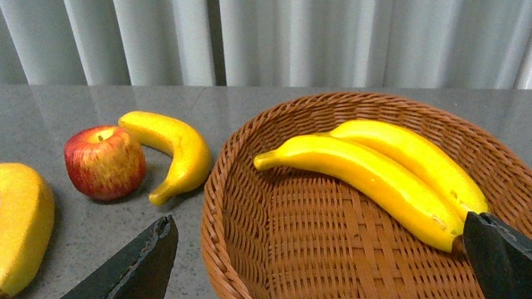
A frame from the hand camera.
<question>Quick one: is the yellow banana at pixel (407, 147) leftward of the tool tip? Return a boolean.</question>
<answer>False</answer>
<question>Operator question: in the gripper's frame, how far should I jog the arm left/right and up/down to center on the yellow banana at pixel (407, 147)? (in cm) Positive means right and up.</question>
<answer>[11.6, -11.1]</answer>
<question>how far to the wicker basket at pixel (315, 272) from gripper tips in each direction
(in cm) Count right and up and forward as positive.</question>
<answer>[1.7, -15.2, 11.0]</answer>
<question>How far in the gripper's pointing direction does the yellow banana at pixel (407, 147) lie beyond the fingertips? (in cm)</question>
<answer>22.8</answer>
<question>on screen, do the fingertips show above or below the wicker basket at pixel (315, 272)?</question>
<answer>Above</answer>
